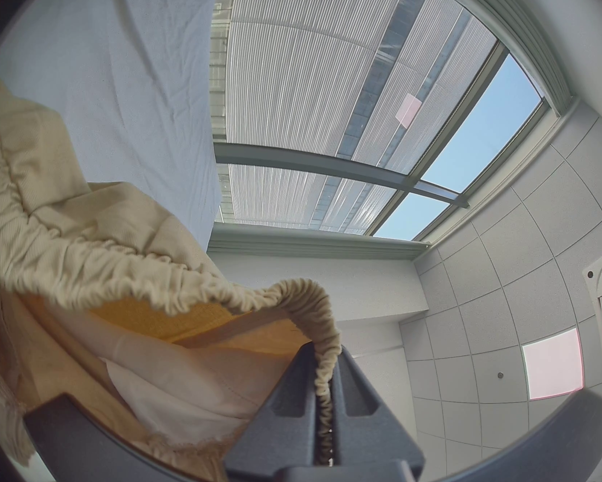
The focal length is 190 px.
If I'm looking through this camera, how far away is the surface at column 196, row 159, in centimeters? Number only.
85

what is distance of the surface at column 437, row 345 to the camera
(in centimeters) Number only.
189

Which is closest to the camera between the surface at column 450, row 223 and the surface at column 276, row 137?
surface at column 276, row 137

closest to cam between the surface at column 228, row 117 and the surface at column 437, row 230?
surface at column 228, row 117

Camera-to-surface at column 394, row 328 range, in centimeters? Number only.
260

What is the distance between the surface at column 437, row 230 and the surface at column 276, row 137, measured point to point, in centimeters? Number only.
233

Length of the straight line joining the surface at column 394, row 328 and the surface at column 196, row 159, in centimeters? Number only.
323

